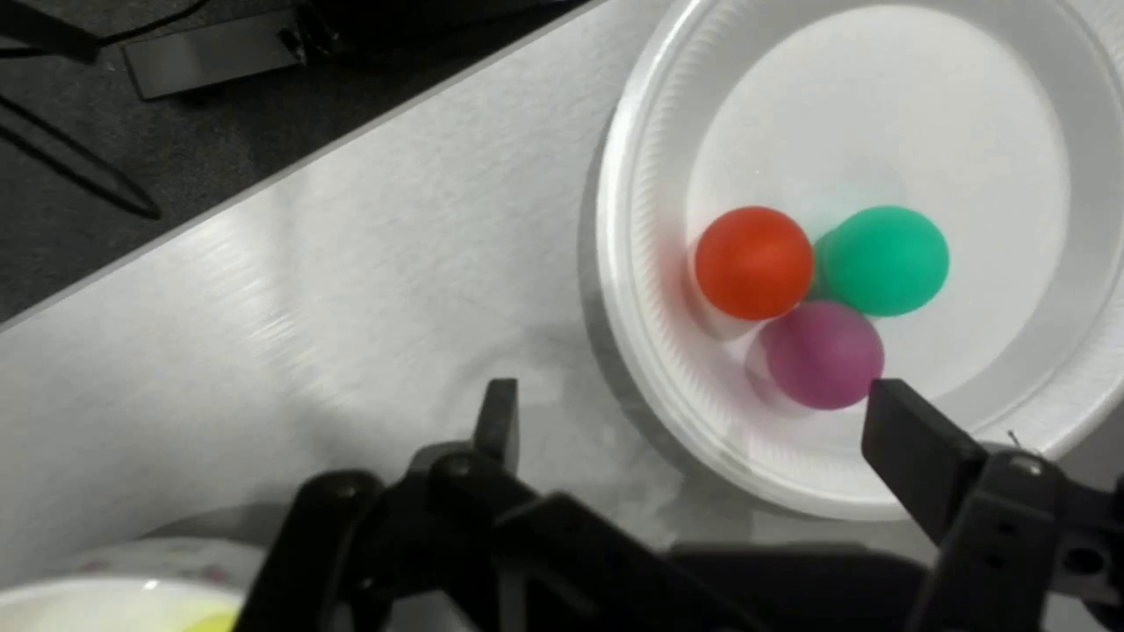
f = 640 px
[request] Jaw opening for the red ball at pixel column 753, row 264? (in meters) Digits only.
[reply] 0.037
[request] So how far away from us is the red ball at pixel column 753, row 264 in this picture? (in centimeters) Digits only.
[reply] 20.3
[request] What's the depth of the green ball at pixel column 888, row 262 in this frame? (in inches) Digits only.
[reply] 8.3
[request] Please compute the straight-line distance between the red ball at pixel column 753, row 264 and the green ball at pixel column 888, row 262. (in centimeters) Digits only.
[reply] 4.7
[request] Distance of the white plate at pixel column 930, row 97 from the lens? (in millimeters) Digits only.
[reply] 240
